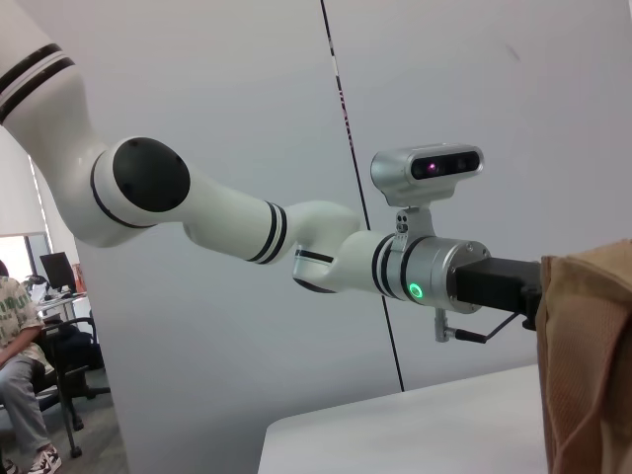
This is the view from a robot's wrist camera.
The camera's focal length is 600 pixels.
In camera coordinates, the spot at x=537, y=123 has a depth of 82 cm.
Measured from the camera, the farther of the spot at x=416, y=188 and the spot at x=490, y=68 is the spot at x=490, y=68.
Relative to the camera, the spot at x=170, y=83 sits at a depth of 82 cm.
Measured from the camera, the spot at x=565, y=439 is 33 cm away.
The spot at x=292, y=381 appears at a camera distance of 84 cm.
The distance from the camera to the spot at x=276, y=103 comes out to 82 cm.
